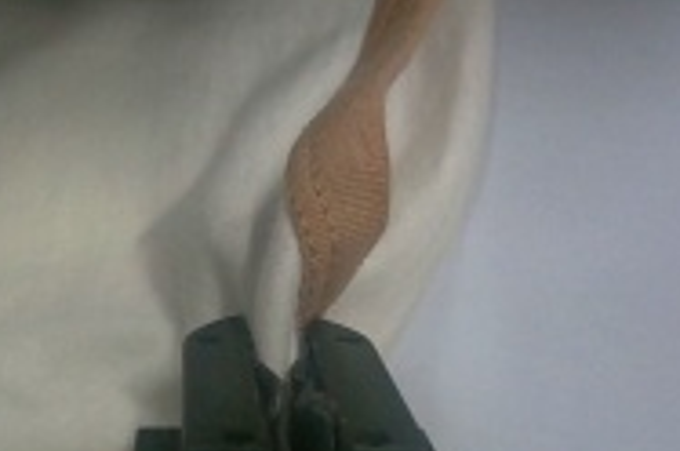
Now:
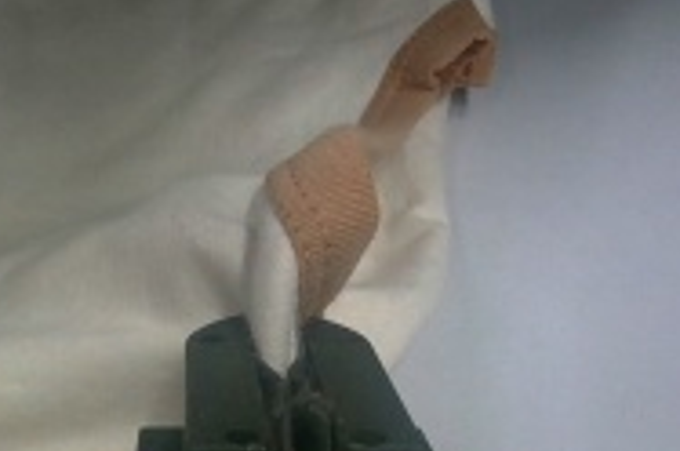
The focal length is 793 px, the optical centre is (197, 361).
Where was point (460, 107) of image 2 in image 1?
out of view
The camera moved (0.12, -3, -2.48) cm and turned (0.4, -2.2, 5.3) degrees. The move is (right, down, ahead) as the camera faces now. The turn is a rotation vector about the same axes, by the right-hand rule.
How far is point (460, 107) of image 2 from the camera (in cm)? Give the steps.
Match in image 1: out of view, so can't triangulate
Depth ≈ 18.1 cm
